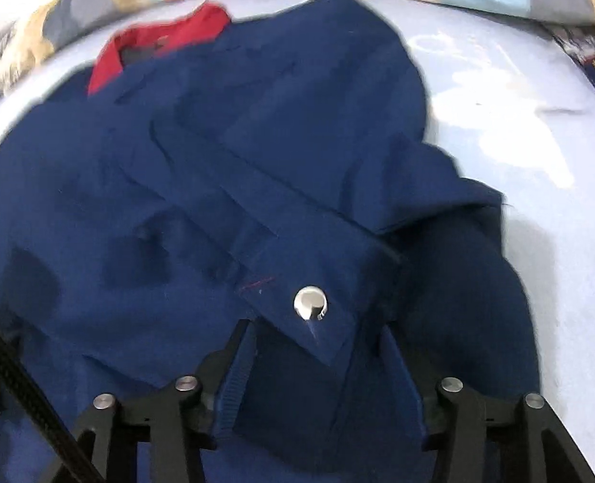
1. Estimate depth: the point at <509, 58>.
8.6 inches
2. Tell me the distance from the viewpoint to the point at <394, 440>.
3.7 inches
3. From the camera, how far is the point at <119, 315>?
5.1 inches
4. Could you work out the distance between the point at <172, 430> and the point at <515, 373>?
4.9 inches
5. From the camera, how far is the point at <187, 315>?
5.0 inches
